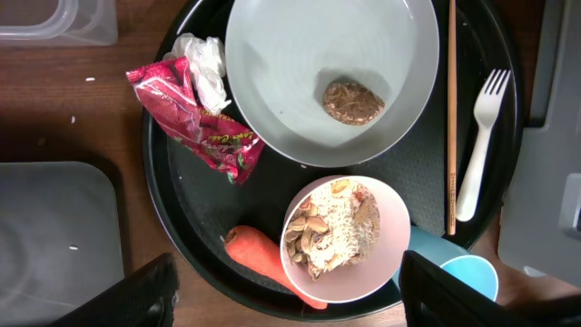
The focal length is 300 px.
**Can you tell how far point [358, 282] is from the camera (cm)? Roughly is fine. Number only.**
28

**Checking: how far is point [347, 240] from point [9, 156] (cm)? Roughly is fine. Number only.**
29

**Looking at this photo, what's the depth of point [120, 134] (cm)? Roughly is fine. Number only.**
25

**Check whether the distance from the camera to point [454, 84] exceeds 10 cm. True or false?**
true

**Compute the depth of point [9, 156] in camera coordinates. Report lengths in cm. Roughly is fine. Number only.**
23

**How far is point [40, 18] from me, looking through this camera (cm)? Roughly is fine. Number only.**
22

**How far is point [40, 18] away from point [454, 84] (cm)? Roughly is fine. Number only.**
36

